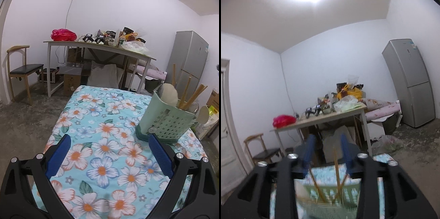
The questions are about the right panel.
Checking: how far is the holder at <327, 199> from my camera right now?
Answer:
About 7 in.
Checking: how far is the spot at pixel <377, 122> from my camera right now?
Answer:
About 65 in.
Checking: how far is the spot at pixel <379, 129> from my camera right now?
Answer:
About 64 in.
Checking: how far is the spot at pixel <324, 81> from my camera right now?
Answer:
About 91 in.
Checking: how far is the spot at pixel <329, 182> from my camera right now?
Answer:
About 14 in.
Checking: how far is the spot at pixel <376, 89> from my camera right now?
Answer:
About 80 in.
